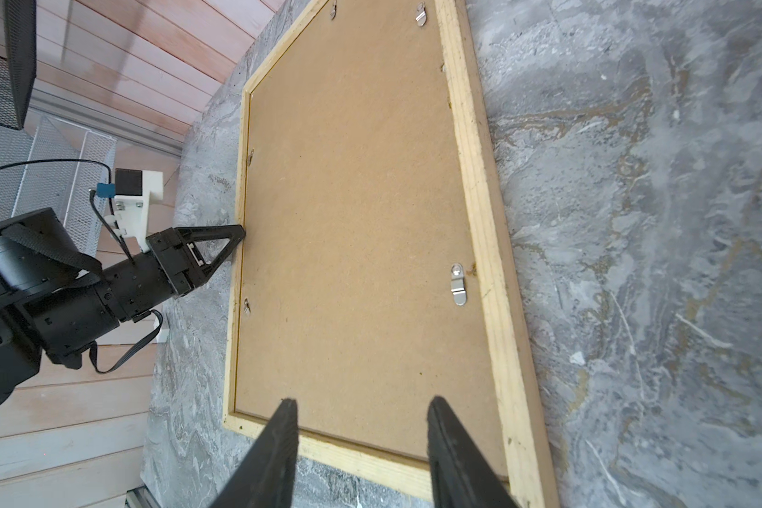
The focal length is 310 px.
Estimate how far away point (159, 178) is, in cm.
35.4
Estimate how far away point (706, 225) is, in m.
0.12
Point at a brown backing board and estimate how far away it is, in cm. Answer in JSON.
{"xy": [359, 339], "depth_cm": 24.2}
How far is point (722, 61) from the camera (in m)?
0.13
